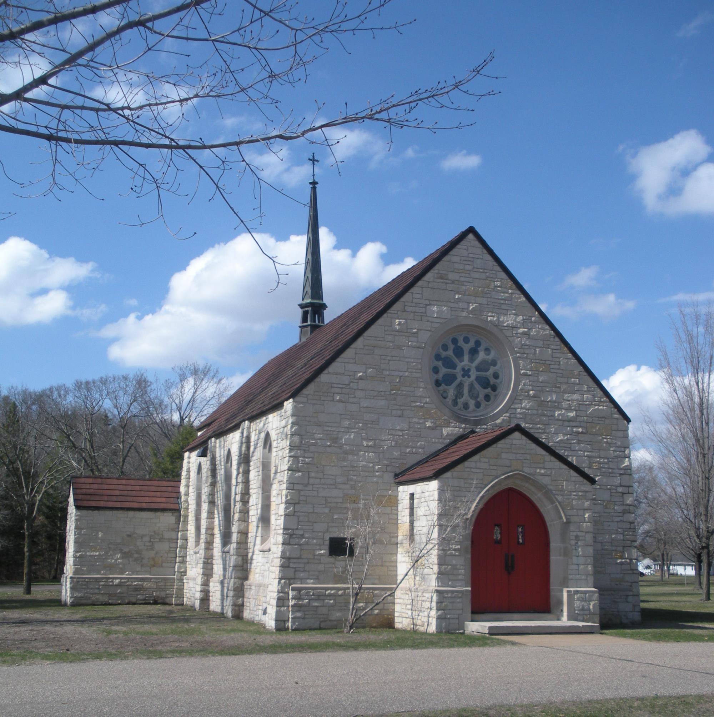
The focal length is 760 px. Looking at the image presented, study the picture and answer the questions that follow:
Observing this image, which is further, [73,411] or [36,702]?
[73,411]

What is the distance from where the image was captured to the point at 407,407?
53.6ft

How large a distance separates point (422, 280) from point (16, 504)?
3276 centimetres

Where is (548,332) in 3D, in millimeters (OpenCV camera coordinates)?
(4496, -598, 17828)

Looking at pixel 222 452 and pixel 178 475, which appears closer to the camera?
pixel 222 452

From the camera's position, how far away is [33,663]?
9.58 metres

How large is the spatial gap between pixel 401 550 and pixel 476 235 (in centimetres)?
736

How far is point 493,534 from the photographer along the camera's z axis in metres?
15.1

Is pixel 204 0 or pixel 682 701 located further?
pixel 682 701

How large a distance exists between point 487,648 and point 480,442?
432 centimetres

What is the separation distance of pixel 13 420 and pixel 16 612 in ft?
68.2

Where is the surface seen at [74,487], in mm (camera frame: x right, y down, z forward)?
(-8658, 3954, 23312)

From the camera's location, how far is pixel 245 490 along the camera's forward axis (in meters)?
18.2

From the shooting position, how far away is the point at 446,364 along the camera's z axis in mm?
17203

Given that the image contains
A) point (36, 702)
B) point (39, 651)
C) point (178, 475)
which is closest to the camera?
point (36, 702)

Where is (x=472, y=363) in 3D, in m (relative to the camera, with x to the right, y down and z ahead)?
(2.66, 0.12, 17.44)

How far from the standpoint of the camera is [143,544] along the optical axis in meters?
23.1

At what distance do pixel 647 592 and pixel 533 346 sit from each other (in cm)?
2524

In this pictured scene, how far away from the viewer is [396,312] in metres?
16.7

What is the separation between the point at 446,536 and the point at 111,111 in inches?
391

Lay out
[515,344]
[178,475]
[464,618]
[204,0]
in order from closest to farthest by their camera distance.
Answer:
[204,0] < [464,618] < [515,344] < [178,475]

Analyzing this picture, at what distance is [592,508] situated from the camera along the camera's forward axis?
16.3 meters

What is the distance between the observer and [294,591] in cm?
1453
